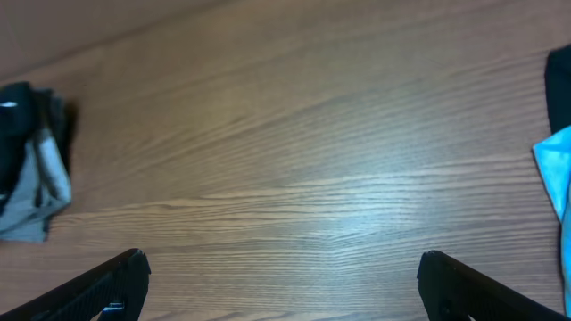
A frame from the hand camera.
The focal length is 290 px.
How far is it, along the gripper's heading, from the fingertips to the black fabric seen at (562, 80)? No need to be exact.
0.26 metres forward.
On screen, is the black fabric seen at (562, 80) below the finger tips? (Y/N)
N.
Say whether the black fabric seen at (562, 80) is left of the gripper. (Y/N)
N.
